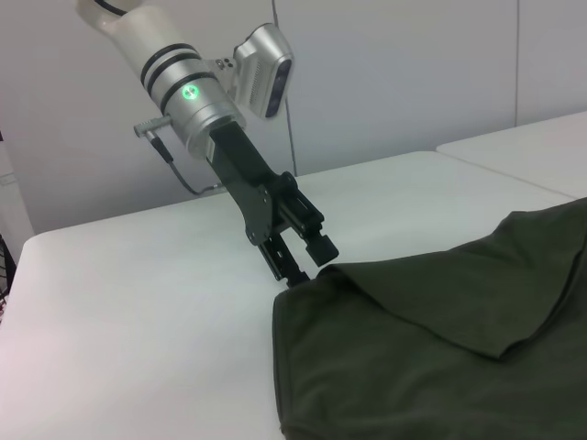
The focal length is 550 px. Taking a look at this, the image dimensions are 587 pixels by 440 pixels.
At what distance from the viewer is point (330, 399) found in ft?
1.136

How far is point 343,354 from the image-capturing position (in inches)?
15.24

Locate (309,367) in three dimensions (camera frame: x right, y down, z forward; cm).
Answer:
(0.7, 10.0, 37.9)

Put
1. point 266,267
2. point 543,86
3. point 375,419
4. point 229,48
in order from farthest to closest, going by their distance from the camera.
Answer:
point 543,86, point 229,48, point 266,267, point 375,419

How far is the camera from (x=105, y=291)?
541 millimetres

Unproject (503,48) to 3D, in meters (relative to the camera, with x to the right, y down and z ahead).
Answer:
(0.324, -0.274, 0.888)

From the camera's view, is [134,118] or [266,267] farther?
[134,118]

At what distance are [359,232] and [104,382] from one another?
300mm

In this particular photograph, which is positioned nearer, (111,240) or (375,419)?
(375,419)

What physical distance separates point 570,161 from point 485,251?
1.019 ft

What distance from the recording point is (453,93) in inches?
35.12

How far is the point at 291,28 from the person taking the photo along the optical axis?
0.788 metres

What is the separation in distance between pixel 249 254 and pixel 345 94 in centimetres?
36.8

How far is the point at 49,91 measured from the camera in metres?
0.729

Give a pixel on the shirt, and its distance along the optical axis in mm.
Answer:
(440, 348), 378 mm

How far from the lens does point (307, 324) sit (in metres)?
0.425

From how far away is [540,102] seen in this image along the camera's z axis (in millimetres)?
943

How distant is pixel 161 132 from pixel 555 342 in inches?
23.10

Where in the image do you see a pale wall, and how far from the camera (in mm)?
[394, 74], 854 mm
